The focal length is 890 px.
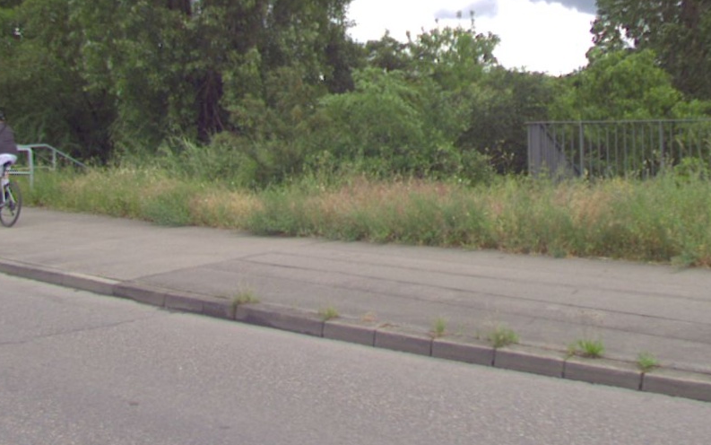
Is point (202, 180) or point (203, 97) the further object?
point (203, 97)

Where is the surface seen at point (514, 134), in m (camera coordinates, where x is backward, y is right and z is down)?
(-20.02, 3.54, -1.93)

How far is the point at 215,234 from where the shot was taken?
39.7 feet

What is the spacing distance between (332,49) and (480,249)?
16298 millimetres

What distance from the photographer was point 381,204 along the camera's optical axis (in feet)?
35.0

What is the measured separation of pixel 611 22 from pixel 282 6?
23.8 meters

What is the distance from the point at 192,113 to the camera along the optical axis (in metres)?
18.0

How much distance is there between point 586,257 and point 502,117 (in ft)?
35.2

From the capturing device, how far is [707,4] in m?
29.8

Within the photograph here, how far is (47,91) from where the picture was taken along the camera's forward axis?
74.0 feet

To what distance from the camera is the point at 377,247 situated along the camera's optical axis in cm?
1034

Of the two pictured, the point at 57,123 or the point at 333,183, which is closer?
the point at 333,183

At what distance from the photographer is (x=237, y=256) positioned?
1012cm

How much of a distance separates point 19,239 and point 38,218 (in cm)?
119

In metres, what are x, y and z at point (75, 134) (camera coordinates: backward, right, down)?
(-23.40, -7.42, -2.26)

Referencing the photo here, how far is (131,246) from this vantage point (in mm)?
11210

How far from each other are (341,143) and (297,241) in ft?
11.9

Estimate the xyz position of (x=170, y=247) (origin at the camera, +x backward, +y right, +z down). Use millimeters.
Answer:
(-11013, -2271, 287)

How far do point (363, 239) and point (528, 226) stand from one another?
6.49 ft

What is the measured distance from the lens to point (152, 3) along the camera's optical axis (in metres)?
17.3

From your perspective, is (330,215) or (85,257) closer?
(85,257)

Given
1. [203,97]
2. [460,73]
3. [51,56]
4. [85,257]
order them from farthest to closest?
1. [460,73]
2. [51,56]
3. [203,97]
4. [85,257]

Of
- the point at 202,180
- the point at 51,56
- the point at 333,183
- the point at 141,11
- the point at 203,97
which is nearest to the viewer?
the point at 333,183
